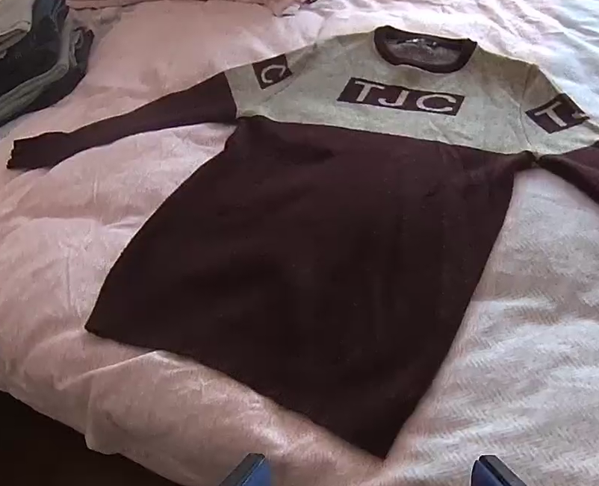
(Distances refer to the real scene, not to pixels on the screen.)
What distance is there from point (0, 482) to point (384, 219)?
105.2cm

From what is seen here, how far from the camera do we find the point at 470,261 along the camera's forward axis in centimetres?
50.1

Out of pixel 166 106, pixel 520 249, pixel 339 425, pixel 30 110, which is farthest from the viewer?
pixel 30 110

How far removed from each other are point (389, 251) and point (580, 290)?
18.4cm

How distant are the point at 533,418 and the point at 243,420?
23.5 centimetres

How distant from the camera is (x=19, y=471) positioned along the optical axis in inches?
40.83

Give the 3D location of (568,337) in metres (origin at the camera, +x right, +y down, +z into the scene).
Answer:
(0.230, 0.076, 0.433)

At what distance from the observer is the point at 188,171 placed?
694 millimetres

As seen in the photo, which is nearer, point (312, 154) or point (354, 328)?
point (354, 328)

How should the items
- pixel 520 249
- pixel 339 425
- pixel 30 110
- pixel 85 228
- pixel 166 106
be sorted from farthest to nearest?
pixel 30 110 > pixel 166 106 > pixel 85 228 > pixel 520 249 > pixel 339 425

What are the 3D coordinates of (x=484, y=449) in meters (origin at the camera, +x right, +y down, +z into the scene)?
(0.137, 0.153, 0.380)

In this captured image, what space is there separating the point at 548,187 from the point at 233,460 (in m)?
0.409

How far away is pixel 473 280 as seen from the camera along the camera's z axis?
488 millimetres

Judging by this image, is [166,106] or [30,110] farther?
[30,110]

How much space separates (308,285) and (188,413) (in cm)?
16.0

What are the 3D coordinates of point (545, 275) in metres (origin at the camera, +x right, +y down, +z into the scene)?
(0.224, 0.026, 0.476)

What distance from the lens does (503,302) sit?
47.4 cm

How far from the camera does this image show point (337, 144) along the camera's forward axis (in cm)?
66.0

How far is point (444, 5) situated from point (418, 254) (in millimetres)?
557

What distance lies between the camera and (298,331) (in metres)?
0.489

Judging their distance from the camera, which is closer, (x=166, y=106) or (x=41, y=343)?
(x=41, y=343)

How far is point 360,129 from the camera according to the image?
0.680 m

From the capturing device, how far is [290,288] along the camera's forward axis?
0.518 metres
